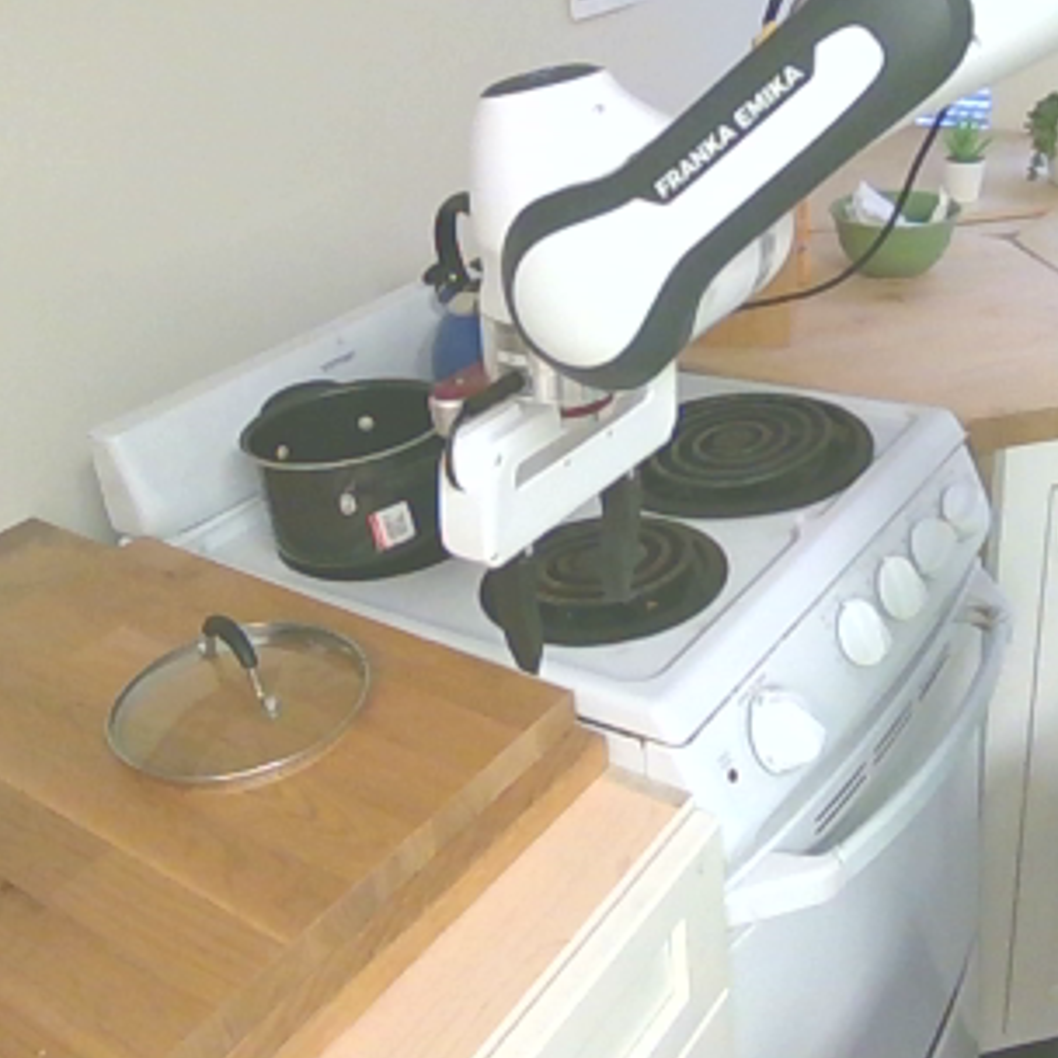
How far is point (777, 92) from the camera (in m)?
0.578
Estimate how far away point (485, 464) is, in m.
0.748
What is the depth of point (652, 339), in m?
0.634
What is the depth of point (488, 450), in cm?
75.0
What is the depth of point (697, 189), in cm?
60.3
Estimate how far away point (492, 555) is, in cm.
76.5
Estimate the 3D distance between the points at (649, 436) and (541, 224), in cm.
26.5
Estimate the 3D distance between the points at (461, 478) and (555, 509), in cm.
7.7
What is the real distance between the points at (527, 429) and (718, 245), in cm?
20.5
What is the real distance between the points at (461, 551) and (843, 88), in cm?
33.8
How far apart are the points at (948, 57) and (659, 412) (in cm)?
37.1
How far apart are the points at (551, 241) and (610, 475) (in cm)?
24.6
